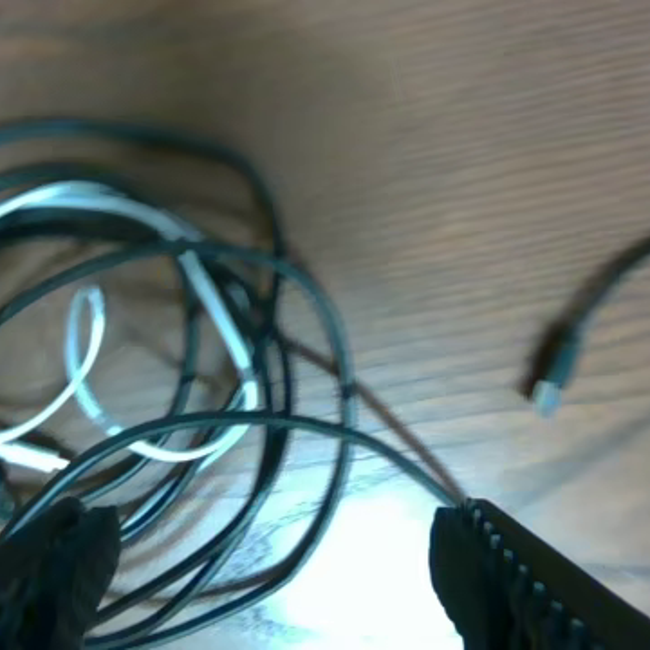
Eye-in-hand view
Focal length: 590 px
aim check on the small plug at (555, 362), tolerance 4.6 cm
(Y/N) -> N
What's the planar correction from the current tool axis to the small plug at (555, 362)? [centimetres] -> right: 10.6 cm, then down: 3.8 cm
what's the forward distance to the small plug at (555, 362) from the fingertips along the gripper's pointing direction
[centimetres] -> 12.3 cm
